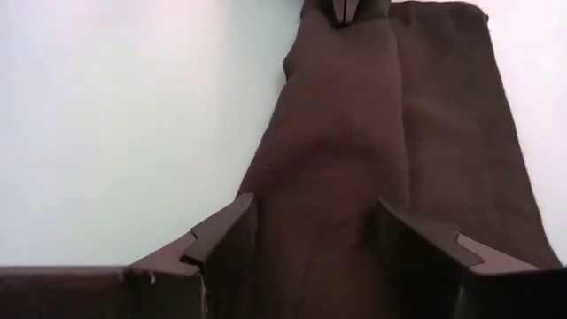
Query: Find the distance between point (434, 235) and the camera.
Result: 7.4 cm
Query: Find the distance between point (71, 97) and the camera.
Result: 12.6 cm
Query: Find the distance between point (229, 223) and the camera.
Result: 8.1 cm
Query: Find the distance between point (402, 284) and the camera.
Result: 8.6 cm
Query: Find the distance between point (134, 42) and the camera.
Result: 14.4 cm
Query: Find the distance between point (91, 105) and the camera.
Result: 12.5 cm
